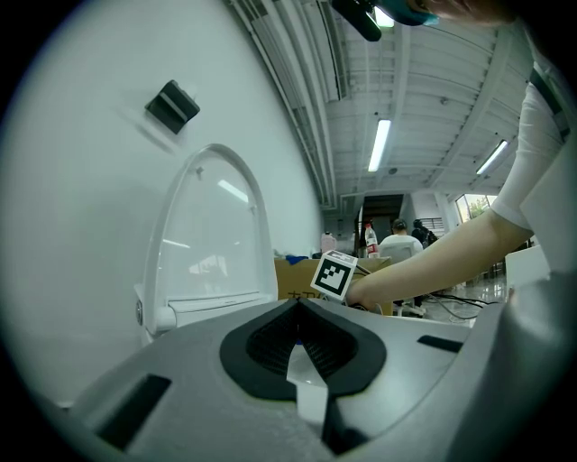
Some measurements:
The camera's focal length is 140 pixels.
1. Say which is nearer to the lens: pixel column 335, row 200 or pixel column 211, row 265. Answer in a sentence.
It's pixel column 211, row 265.
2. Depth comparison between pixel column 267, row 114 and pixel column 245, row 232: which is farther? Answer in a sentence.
Pixel column 267, row 114 is further.
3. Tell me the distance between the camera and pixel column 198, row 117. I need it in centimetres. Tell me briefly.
43.8 centimeters or so.
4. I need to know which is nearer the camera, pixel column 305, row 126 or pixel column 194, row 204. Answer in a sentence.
It's pixel column 194, row 204.
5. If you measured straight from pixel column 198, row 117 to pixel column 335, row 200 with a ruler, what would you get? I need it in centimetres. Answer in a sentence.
I get 367.6 centimeters.
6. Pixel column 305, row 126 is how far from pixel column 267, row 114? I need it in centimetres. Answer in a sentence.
I'd say 95.4 centimeters.
